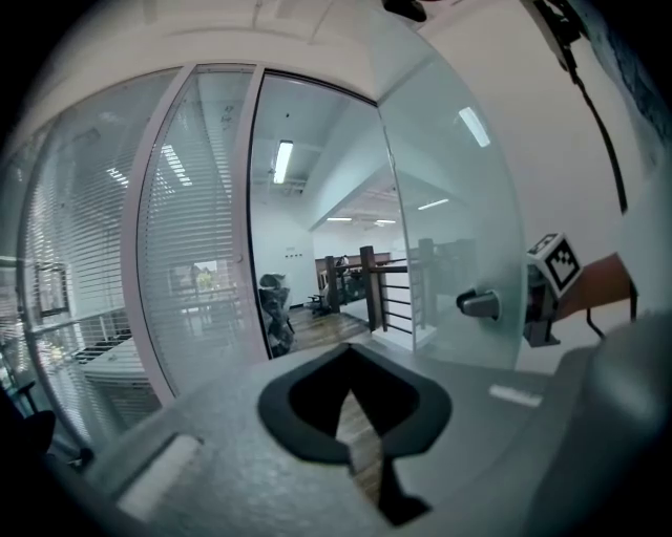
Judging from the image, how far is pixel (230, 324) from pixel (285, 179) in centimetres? 384
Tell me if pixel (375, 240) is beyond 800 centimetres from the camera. no
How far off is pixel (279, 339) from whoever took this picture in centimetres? 149
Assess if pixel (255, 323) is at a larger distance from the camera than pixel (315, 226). no
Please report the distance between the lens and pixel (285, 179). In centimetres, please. 339
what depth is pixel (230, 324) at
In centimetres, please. 45
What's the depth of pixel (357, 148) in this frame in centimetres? 184
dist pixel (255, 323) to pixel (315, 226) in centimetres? 336
